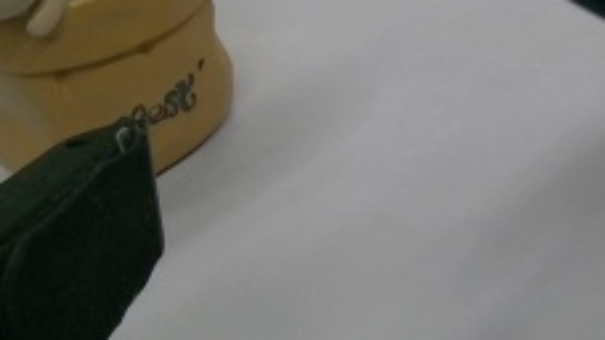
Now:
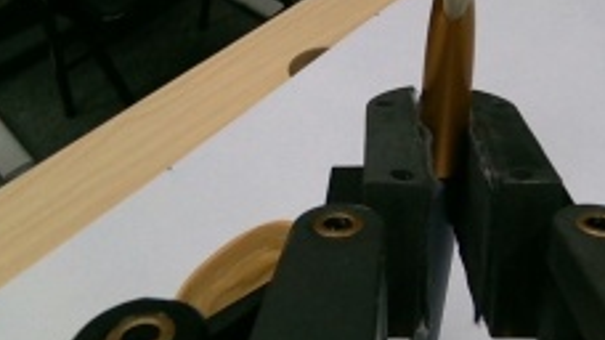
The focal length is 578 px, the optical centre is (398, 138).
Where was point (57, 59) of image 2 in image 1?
out of view
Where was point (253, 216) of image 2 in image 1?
out of view
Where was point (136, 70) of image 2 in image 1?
out of view
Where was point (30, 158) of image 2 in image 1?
out of view
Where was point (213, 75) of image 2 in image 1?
out of view
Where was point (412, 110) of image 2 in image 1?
on the gripper
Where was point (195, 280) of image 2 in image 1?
out of view
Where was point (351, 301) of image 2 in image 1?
on the gripper
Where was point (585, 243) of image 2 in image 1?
on the gripper
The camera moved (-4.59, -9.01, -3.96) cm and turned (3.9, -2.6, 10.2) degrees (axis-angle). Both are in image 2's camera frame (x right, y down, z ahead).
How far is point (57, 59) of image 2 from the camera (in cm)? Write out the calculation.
Match in image 1: out of view, so can't triangulate
Depth ~ 119.9 cm
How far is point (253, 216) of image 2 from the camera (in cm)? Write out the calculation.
Match in image 1: out of view, so can't triangulate
Depth ~ 33.9 cm
